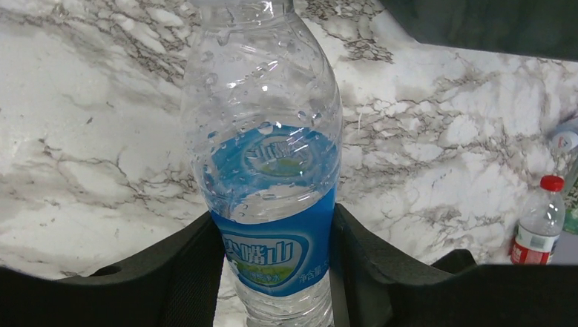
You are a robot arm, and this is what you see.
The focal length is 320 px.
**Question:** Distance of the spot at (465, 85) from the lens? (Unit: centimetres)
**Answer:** 42.7 centimetres

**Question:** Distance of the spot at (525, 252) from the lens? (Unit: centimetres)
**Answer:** 60.3 centimetres

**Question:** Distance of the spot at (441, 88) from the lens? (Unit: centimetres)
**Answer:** 40.9 centimetres

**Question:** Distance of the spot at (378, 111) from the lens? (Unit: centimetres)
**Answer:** 37.6 centimetres

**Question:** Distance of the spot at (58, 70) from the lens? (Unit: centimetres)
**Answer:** 23.4 centimetres

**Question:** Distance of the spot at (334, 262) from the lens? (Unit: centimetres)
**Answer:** 11.4 centimetres

